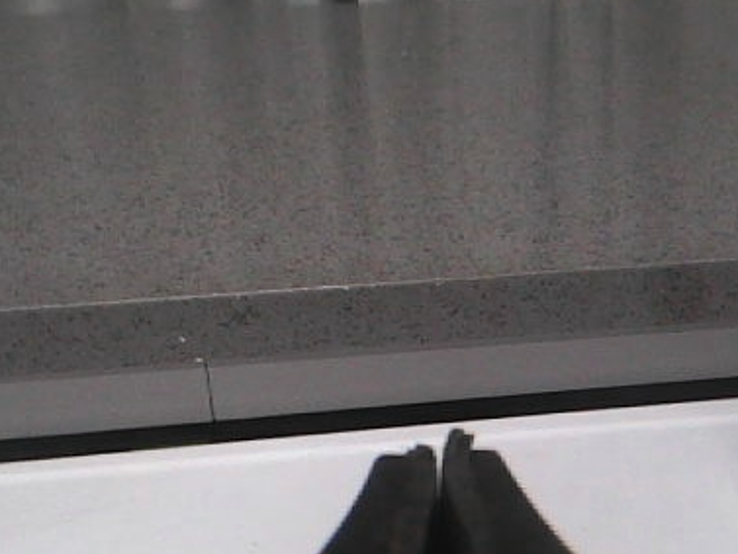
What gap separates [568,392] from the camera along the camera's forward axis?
0.56 metres

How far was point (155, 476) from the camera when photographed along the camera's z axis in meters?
0.53

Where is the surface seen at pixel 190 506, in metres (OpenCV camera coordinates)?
(-0.092, 0.119, 0.504)

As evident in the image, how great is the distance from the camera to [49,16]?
3.520ft

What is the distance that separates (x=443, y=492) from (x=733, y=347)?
47.2cm

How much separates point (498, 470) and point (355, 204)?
1.592 ft

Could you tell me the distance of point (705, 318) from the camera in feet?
1.69

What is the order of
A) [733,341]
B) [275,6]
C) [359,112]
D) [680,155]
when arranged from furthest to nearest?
[275,6], [359,112], [680,155], [733,341]

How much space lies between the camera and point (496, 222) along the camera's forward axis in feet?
1.84

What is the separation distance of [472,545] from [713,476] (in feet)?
1.45

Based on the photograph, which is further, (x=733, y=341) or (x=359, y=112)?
(x=359, y=112)

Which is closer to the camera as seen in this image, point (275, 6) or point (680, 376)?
point (680, 376)

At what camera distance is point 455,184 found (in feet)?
2.01

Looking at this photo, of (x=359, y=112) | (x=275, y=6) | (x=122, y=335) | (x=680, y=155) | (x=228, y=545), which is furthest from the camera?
(x=275, y=6)

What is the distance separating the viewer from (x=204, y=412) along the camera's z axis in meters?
0.55

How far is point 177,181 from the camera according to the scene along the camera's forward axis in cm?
64.1

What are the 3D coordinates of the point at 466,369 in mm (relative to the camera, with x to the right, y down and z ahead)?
(56, 52, 543)

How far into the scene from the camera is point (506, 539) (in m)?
0.10

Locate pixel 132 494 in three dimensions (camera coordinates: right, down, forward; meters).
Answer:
(-0.124, 0.114, 0.515)

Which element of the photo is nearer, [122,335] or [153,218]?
[122,335]

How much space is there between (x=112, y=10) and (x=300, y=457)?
732mm

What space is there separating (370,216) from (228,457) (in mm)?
162

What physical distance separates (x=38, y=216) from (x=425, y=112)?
296 millimetres
